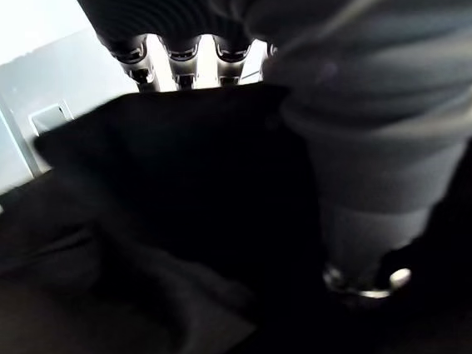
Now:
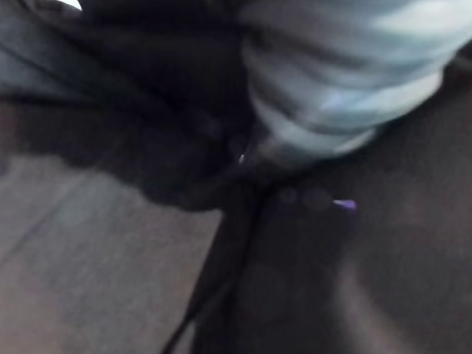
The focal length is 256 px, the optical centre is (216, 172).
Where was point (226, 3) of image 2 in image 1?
on the gripper
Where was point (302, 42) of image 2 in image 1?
moved
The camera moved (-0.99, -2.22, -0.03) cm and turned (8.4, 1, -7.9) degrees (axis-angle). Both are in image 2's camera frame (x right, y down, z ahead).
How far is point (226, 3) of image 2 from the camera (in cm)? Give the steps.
Same point in image 1: it moves with the camera, so can't triangulate
Depth ≈ 7.8 cm
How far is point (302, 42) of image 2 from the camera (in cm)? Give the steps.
Same point in image 1: it moved, so can't triangulate
Depth ≈ 7.5 cm
